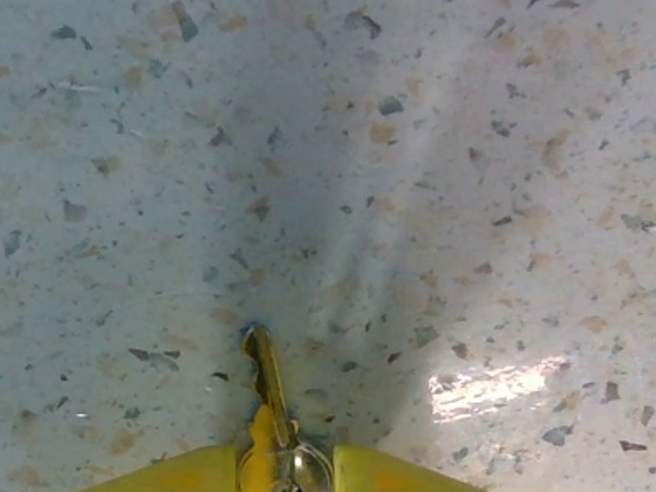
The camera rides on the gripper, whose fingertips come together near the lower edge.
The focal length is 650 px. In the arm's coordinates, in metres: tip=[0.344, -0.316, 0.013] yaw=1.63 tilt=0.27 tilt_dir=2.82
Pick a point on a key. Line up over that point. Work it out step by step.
Key: pixel (269, 383)
Where the gripper would land: (283, 477)
Gap right in the image ~ -0.002 m
Gap up in the image ~ 0.015 m
Image right, in the arm's axes = (cos(yaw), sin(yaw)) = (cos(1.63), sin(1.63)) = (-0.059, 0.998)
Image up, in the arm's axes = (-sin(yaw), cos(yaw)) = (-0.998, -0.059)
Move = gap right * image right + gap up * image up = -0.002 * (-0.059, 0.998) + 0.015 * (-0.998, -0.059) = (-0.015, -0.003) m
Goal = tip + move = (0.344, -0.316) + (-0.015, -0.003) = (0.329, -0.319) m
Length of the move = sqrt((-0.015)**2 + (-0.003)**2) = 0.015 m
Lined up before the move (within 0.02 m)? 0.015 < 0.02, so yes
